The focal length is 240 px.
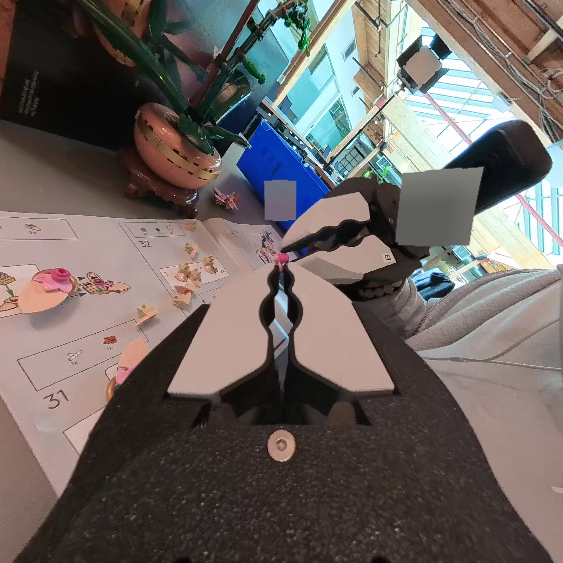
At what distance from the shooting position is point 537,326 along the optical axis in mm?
212

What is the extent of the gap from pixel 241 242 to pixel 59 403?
0.785 ft

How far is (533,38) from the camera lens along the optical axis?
2.708 meters

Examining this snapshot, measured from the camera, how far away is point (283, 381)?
0.215 metres

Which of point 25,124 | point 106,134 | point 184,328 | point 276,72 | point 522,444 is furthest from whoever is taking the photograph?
point 276,72

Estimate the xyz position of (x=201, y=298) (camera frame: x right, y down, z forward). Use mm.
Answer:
(-70, 15, 208)

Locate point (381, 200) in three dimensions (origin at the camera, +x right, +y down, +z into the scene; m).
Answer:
(0.082, -0.066, 0.194)

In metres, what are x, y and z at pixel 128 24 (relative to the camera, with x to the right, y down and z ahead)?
(-0.115, -0.194, 0.178)

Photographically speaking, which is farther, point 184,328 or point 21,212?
point 21,212

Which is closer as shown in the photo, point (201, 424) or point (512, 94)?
point (201, 424)

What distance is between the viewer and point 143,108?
0.663ft

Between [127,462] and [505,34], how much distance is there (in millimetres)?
4903

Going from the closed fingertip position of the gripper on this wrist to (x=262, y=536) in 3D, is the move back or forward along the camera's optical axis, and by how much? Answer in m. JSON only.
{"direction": "back", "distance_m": 0.105}

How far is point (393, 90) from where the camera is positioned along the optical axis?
4.828 meters

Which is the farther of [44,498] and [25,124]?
[25,124]

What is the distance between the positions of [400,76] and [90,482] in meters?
2.457

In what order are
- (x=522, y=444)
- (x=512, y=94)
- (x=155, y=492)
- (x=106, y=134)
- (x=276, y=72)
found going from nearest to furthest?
(x=155, y=492), (x=522, y=444), (x=106, y=134), (x=276, y=72), (x=512, y=94)

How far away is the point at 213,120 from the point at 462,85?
5603 millimetres

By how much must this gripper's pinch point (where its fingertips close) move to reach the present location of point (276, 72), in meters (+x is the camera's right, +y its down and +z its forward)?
(-0.006, -0.260, 0.160)

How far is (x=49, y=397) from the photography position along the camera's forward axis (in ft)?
0.344

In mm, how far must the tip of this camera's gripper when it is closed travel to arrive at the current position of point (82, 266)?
128

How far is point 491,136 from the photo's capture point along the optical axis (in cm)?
14.7

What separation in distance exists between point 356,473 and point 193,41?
32.0cm

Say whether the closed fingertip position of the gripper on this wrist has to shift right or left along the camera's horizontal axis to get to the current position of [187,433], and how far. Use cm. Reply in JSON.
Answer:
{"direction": "left", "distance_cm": 2.1}

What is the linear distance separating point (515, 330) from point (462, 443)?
24.5 centimetres

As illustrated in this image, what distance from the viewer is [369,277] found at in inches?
6.47

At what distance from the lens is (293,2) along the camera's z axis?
0.694 feet
